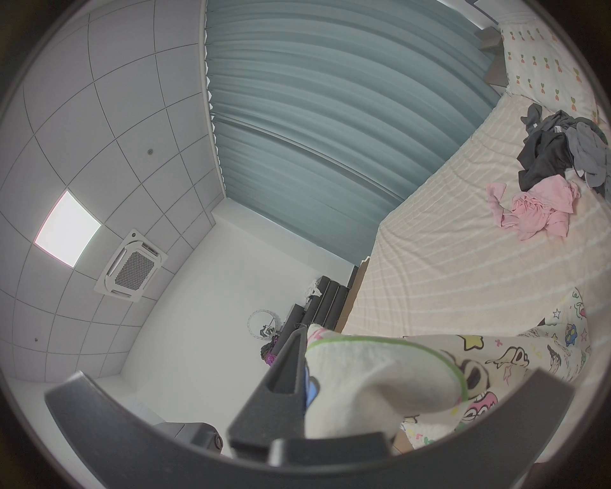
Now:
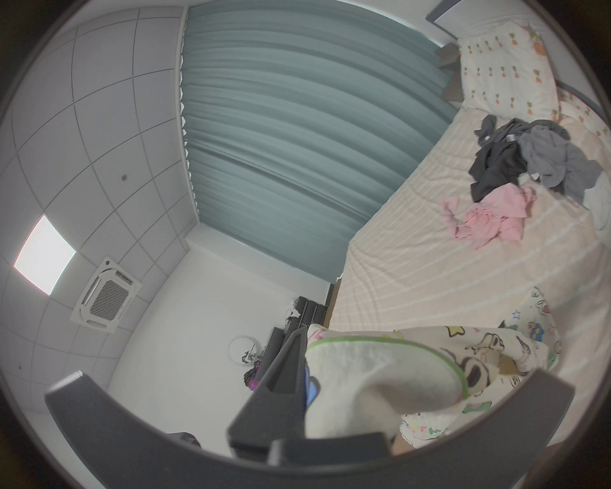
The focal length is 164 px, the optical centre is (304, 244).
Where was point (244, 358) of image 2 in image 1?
[262, 332]
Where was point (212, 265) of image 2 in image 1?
[237, 240]
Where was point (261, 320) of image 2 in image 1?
[282, 296]
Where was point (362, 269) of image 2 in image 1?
[393, 252]
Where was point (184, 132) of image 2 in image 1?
[211, 106]
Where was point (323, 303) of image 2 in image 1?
[345, 285]
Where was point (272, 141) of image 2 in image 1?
[304, 113]
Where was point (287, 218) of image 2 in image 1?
[316, 195]
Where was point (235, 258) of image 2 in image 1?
[260, 233]
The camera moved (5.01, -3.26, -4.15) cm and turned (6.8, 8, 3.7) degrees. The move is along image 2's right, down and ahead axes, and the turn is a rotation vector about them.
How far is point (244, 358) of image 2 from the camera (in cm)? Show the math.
Same point in image 1: (262, 332)
Lens distortion: too large to triangulate
Depth ≈ 225.8 cm
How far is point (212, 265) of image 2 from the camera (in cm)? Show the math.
Same point in image 1: (237, 240)
Lens distortion: too large to triangulate
Depth ≈ 286.3 cm
